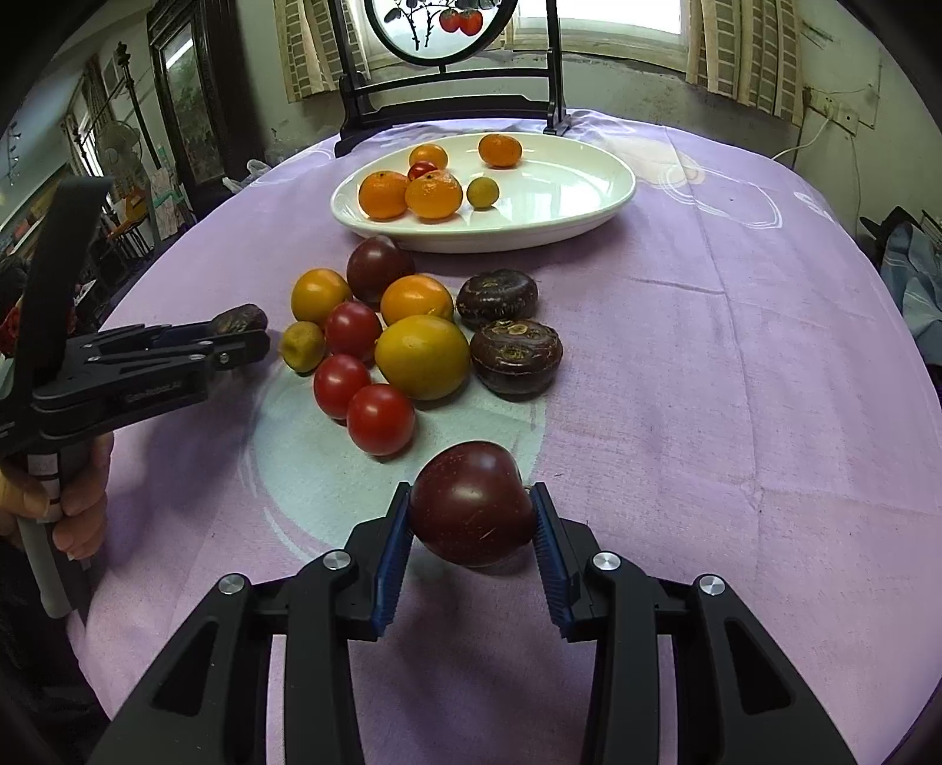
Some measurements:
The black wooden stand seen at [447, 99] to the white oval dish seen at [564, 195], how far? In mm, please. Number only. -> 346
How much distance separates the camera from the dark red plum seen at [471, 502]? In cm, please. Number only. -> 9.5
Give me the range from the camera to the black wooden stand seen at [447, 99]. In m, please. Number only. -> 0.414
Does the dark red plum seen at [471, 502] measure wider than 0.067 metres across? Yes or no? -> No
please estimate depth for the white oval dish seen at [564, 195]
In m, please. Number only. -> 0.265
